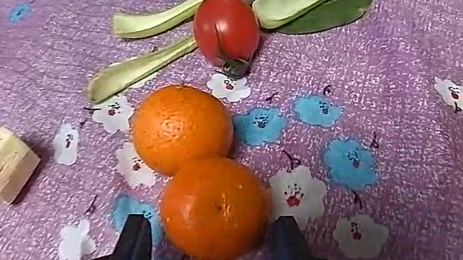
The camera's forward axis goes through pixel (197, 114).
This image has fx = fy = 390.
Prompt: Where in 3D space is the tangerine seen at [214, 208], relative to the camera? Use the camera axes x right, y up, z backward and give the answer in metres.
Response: 0.002, -0.024, -0.114

